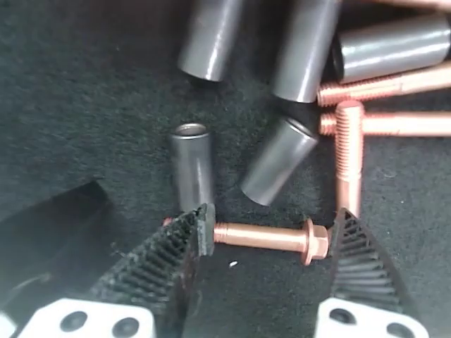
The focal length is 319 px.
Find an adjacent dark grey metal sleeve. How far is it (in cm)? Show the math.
Position in the image: (191, 164)
Opposite edges: (172, 169), (210, 165)
Size in pixels = √((210 - 172)² + (169 - 165)²) = 38 px
True size ≈ 1.8 cm
Depth = focal length × true size / size in pixels = 319 × 1.8 / 38 = 15.1 cm
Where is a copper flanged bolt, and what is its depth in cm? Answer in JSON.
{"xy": [272, 237], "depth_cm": 16.0}
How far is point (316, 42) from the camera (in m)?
0.110
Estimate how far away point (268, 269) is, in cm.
18.9
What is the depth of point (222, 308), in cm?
20.3
